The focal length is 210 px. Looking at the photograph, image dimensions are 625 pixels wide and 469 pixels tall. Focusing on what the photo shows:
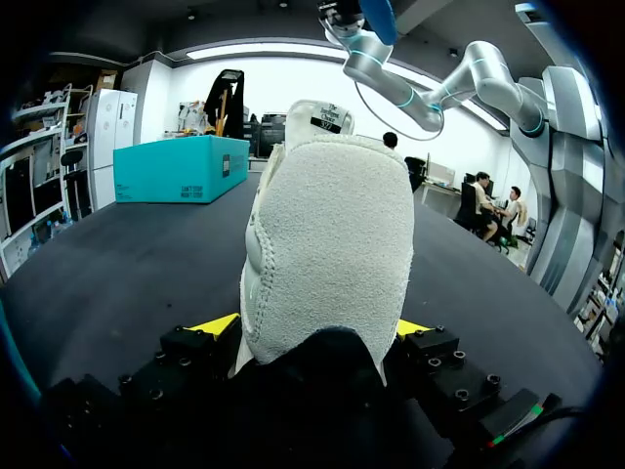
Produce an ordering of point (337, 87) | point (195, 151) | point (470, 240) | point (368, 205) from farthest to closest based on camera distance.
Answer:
point (337, 87) → point (470, 240) → point (195, 151) → point (368, 205)

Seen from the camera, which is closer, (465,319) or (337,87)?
(465,319)

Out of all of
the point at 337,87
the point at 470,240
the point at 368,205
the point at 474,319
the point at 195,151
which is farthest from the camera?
the point at 337,87

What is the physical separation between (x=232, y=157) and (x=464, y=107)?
4393 mm

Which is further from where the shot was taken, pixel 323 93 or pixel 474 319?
pixel 323 93

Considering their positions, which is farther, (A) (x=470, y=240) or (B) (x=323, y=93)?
(B) (x=323, y=93)

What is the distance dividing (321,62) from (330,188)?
355.0 cm

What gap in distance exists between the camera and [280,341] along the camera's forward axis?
0.067 meters

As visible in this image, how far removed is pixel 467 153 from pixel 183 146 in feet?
14.743

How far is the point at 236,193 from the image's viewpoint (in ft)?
1.585

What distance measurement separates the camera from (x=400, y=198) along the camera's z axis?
0.223 ft

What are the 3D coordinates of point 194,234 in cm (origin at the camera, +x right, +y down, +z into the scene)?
(-16.1, -0.8, 25.6)

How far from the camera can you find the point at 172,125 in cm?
252.2

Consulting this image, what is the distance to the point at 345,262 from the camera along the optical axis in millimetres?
65

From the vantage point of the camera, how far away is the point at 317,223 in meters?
0.067

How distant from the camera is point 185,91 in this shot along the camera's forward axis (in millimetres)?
2314

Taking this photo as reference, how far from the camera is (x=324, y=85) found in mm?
2492

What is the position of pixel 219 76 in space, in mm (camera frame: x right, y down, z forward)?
(-1050, -1869, 1639)

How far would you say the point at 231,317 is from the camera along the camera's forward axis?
9.6 cm

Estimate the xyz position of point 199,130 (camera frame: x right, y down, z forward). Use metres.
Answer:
(-1.782, -1.753, 2.628)

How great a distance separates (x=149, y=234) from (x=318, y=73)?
3349 millimetres

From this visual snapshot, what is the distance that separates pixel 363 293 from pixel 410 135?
143.87 inches

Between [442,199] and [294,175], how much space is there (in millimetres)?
4138
